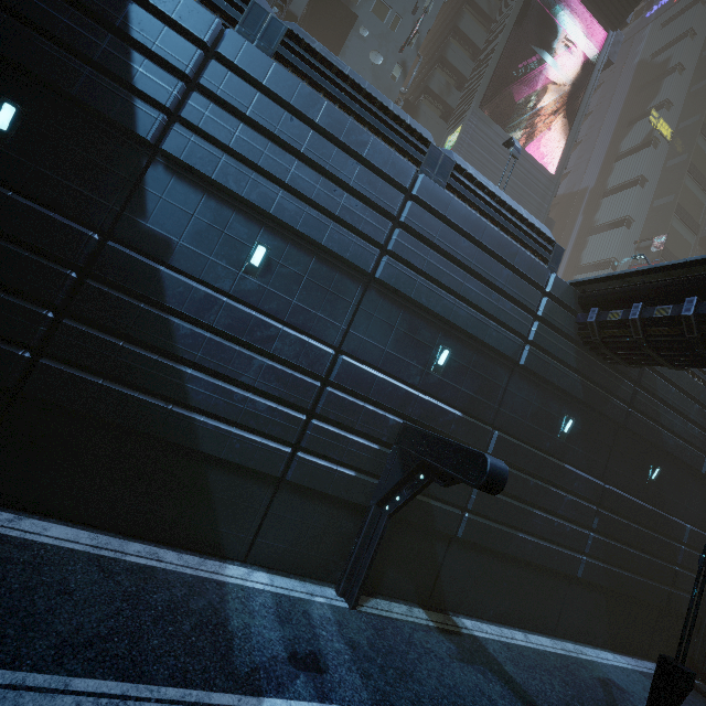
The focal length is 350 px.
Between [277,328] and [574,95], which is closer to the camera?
[277,328]

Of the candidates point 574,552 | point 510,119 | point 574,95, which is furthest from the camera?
point 510,119

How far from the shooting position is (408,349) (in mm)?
10648

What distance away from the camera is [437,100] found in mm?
27656

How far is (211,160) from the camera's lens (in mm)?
8406

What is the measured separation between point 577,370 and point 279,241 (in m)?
11.4

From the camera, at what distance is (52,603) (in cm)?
561

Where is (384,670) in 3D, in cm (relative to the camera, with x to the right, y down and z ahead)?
(66, 665, 740)

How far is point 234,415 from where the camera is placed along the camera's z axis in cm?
866

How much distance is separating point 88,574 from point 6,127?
353 inches

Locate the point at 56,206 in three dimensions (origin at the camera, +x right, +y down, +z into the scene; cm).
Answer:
(-632, -312, 753)

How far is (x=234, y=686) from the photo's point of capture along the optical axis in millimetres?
5555

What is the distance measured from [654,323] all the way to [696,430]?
9.13m

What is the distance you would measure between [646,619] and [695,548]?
3.99 metres

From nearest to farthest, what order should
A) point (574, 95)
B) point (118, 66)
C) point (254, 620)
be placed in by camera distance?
point (254, 620) → point (118, 66) → point (574, 95)

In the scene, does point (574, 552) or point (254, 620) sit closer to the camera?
point (254, 620)

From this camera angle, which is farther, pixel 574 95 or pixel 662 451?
pixel 574 95

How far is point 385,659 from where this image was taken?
776 centimetres

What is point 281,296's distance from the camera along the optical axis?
9.26 m

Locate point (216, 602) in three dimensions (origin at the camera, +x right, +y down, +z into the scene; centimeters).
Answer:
(-279, 511, 722)

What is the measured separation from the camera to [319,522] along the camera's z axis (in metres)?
9.70

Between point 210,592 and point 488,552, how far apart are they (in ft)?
29.1

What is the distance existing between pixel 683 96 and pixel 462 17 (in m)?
41.5
